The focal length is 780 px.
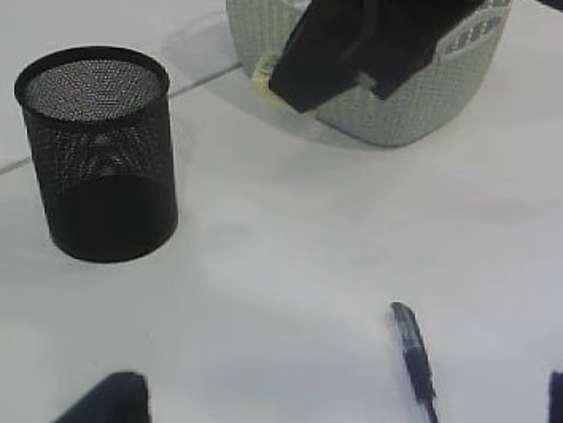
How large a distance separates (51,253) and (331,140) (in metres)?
0.222

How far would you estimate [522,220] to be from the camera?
0.530 metres

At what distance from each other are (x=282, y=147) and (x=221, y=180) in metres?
0.060

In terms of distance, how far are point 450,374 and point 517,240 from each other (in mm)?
129

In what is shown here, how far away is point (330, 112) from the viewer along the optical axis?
0.598 meters

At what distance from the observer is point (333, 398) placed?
16.21 inches

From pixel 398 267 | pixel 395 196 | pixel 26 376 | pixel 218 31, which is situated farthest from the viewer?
pixel 218 31

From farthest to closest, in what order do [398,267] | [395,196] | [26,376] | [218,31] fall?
[218,31] → [395,196] → [398,267] → [26,376]

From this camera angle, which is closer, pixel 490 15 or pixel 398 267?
pixel 398 267

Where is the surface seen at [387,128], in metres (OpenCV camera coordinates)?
(0.078, -0.062, 0.575)

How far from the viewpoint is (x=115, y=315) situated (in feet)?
1.492

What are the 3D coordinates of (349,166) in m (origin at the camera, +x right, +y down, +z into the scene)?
(0.050, -0.033, 0.573)

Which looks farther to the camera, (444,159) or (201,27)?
(201,27)

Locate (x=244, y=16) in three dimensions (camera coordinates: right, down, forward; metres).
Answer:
(-0.028, -0.151, 0.610)

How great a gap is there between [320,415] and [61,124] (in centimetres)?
20.5

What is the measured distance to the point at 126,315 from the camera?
45.5cm

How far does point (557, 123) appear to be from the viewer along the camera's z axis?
626mm

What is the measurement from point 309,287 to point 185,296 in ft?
0.243

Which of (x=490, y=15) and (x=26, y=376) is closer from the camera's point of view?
(x=26, y=376)

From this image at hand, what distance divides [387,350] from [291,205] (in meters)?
0.138

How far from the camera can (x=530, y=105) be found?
64.6 centimetres

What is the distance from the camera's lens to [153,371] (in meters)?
0.425

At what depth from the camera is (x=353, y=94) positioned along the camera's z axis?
56.4 centimetres
